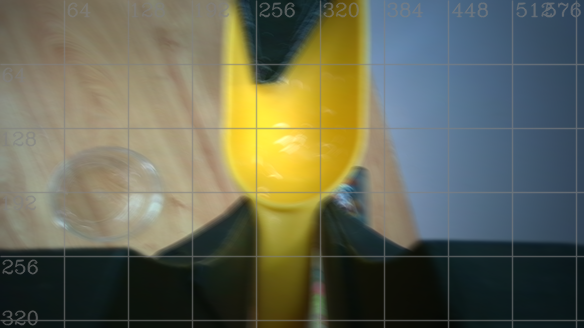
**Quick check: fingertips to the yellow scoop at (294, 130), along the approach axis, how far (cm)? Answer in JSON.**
{"answer_cm": 1.3}

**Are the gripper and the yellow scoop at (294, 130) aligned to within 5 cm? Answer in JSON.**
{"answer": true}

